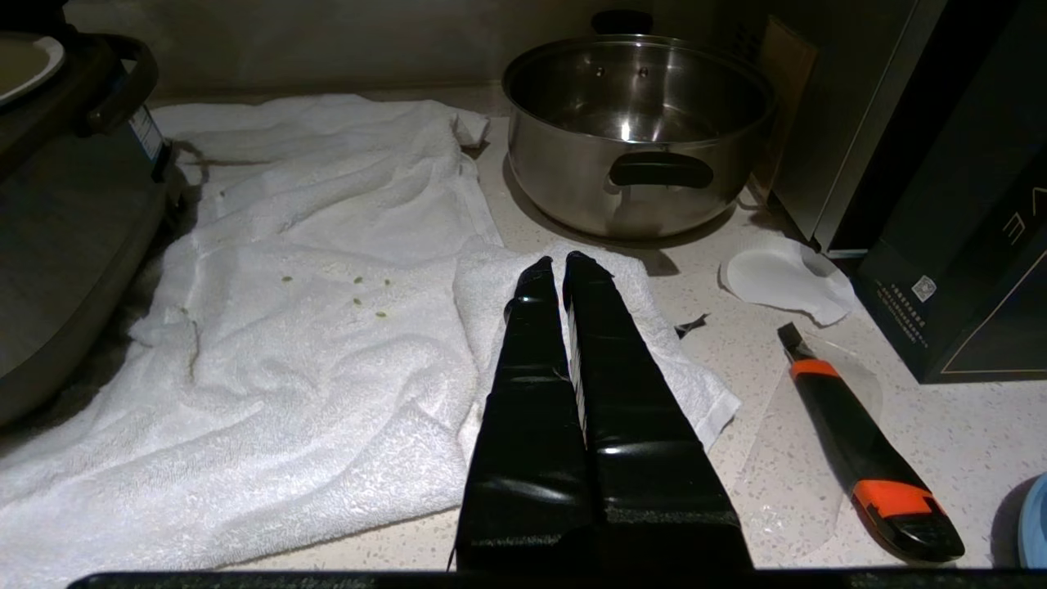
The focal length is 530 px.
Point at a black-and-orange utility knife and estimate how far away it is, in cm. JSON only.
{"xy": [896, 501], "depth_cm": 30.8}
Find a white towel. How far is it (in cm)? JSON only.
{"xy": [274, 432], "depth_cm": 34.7}
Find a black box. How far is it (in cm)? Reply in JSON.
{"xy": [950, 281], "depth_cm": 37.6}
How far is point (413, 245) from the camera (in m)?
0.49
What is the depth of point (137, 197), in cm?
42.1
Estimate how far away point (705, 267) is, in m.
0.48
